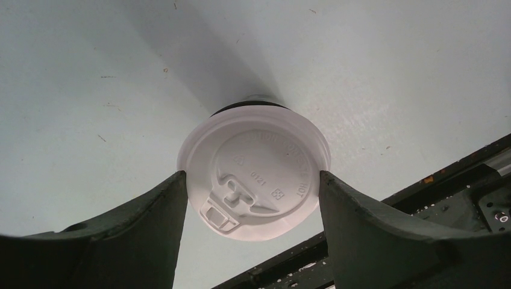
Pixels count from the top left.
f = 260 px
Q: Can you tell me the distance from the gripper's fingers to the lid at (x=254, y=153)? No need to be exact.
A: It measures 15 mm.
